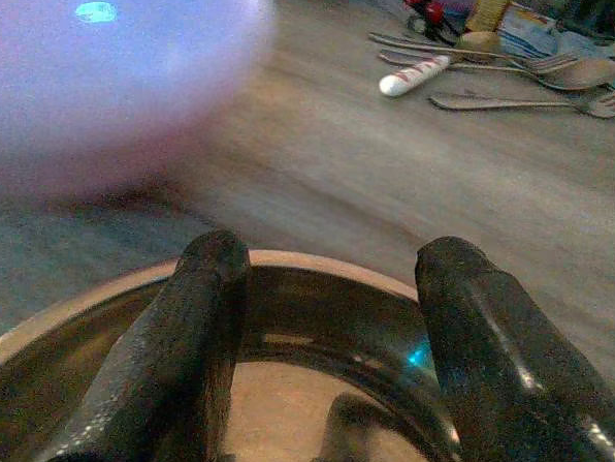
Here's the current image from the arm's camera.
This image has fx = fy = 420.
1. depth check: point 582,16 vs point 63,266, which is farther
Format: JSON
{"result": "point 582,16"}
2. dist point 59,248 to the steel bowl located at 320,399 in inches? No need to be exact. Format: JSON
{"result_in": 4}
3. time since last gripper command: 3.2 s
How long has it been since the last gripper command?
It has been 3.2 s since the last gripper command.
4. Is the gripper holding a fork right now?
No, it isn't.
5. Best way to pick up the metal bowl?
Pinch the rim, keep it level.
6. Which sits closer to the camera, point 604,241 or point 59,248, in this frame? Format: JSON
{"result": "point 59,248"}
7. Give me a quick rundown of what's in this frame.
Two dark gripper fingers are over a shiny metal bowl on a wooden-looking surface, with a pale purple rounded object at upper left and some cutlery at upper right.
